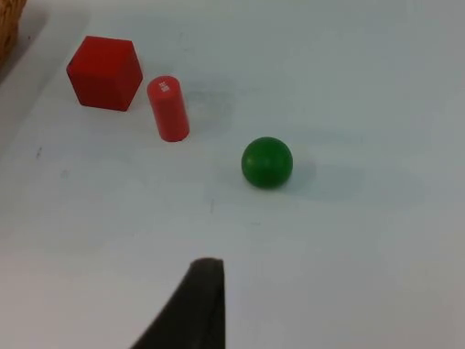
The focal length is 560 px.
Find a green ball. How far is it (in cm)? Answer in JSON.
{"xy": [265, 161], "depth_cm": 45.3}
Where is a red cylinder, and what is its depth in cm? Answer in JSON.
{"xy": [164, 92], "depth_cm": 47.3}
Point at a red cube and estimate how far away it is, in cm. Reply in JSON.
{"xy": [103, 70], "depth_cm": 51.1}
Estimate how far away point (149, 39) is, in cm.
61.7
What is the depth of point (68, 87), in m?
0.572
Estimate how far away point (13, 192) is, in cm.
48.7
